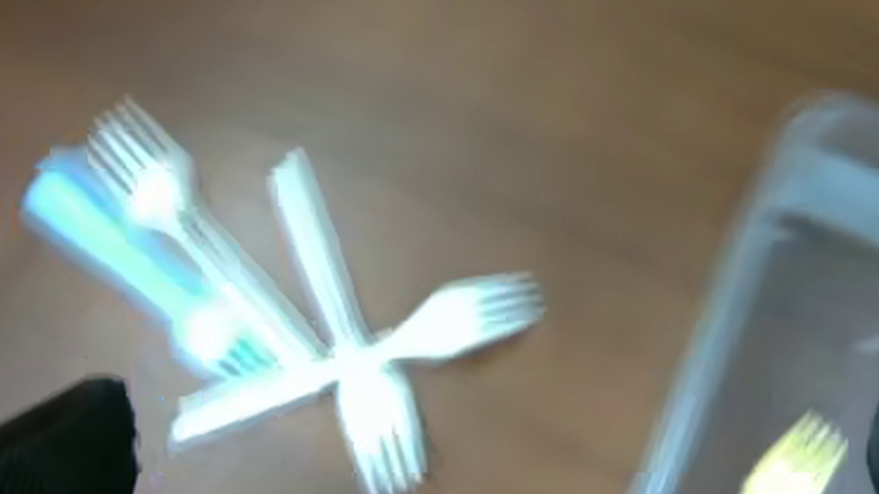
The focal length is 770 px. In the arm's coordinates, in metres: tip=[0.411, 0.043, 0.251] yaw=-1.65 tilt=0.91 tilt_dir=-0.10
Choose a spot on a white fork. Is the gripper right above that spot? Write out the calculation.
White fork: at (138, 160)
Where the gripper would land: (484, 490)
Offset right in the image ≈ -0.177 m
Offset up in the image ≈ 0.147 m
Image right, in the arm's axes = (cos(yaw), sin(yaw)) = (cos(-1.65), sin(-1.65)) = (-0.079, -0.997)
Image up, in the arm's axes = (-sin(yaw), cos(yaw)) = (0.997, -0.079)
Move = offset right * image right + offset up * image up = -0.177 * (-0.079, -0.997) + 0.147 * (0.997, -0.079) = (0.161, 0.165) m
Target = tip + move = (0.411, 0.043) + (0.161, 0.165) = (0.572, 0.208) m
Distance to move = sqrt(0.161^2 + 0.165^2) = 0.231 m
Lined up (within 0.02 m)? 0.231 >= 0.02, so no
